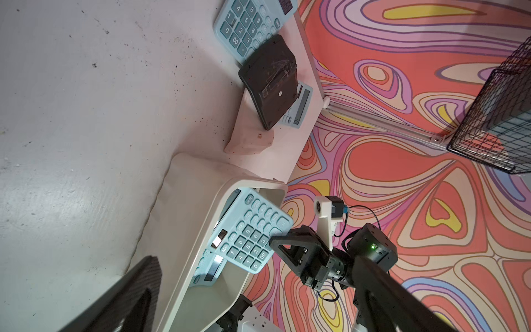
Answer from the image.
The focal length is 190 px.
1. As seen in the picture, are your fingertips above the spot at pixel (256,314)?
yes
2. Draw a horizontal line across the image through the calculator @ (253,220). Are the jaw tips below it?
yes
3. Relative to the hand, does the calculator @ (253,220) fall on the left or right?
left
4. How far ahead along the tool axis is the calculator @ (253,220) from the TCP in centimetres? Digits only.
18.3
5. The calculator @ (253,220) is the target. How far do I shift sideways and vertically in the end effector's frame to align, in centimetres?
left by 2.3 / down by 14.0
